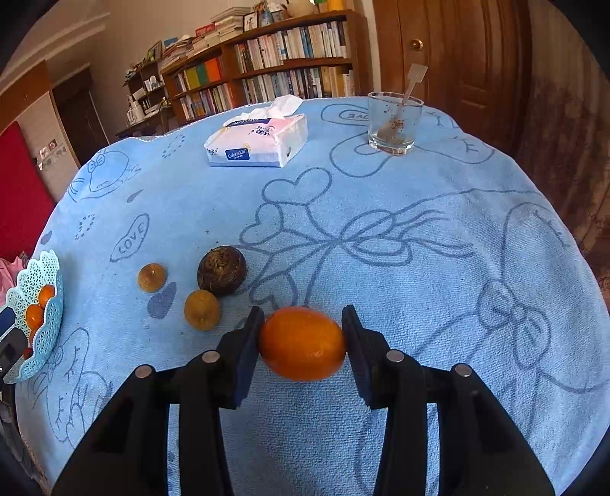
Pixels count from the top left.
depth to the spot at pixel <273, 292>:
16.7 cm
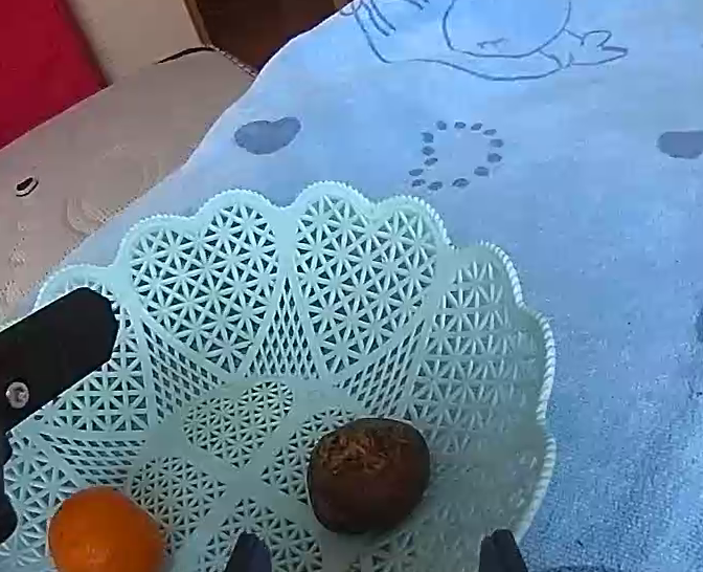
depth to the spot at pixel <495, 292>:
20.6 cm
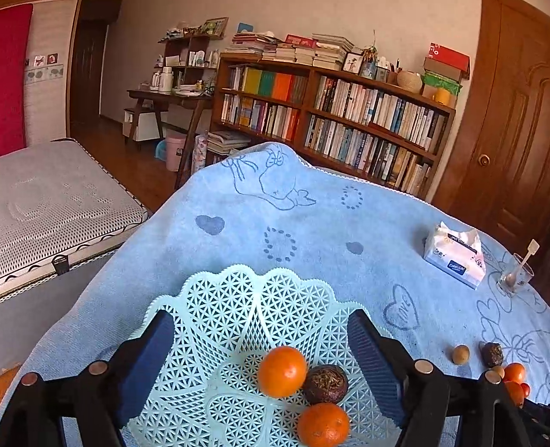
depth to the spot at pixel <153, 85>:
212.6 cm
